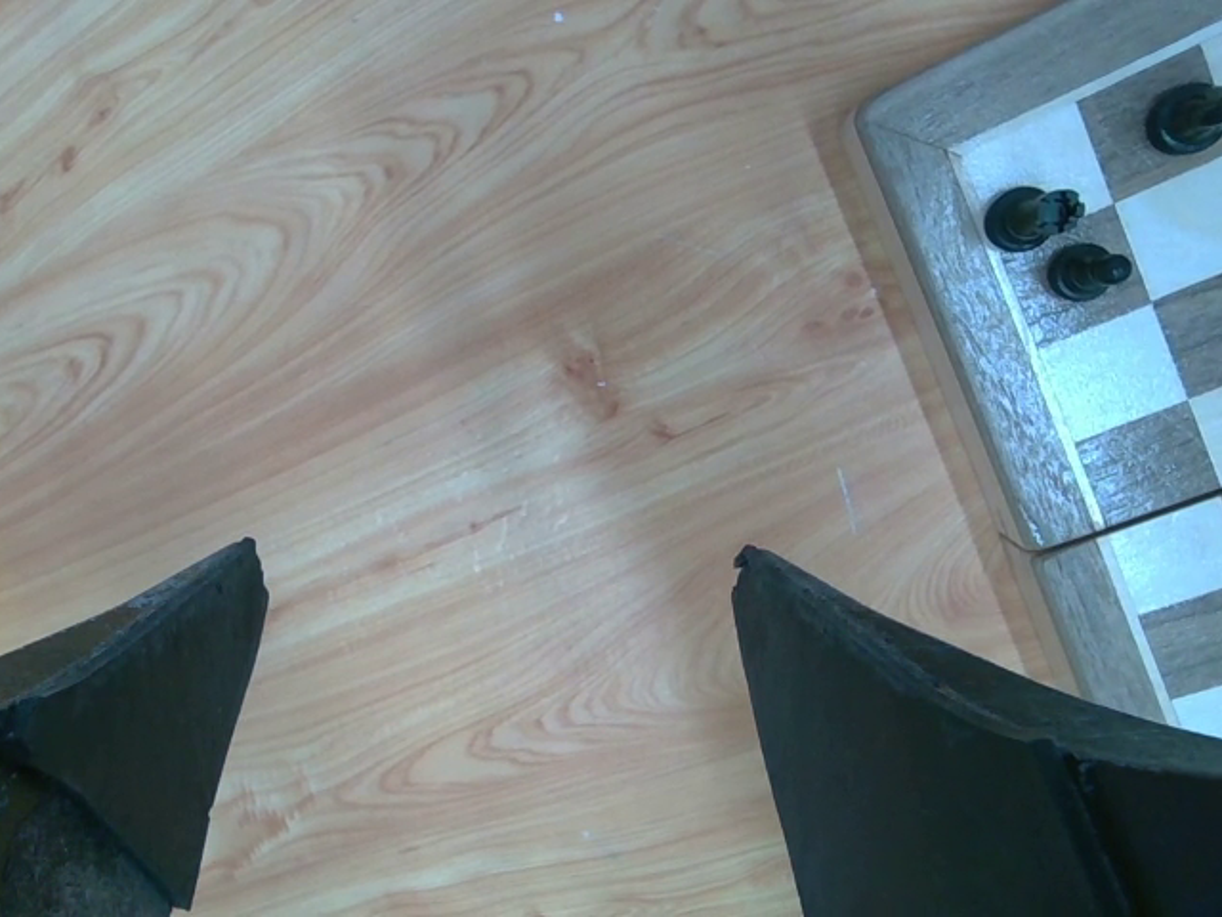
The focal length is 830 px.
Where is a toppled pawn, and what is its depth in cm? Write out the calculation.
Location: (1033, 214)
Opposite edges: (987, 236), (1074, 193)
Size in pixels = sqrt((1074 - 987)^2 + (236 - 193)^2) = 97 px
Physical size: about 2.5 cm
Distance from the camera = focal length * physical size / size in pixels = 830 * 2.5 / 97 = 21.4 cm
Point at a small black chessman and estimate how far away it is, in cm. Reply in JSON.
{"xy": [1196, 109], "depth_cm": 21.0}
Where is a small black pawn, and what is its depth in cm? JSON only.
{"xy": [1083, 268], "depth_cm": 22.3}
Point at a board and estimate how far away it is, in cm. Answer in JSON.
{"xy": [1123, 396], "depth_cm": 23.4}
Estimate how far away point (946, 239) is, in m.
0.235
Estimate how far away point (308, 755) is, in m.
0.339
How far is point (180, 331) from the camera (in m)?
0.310
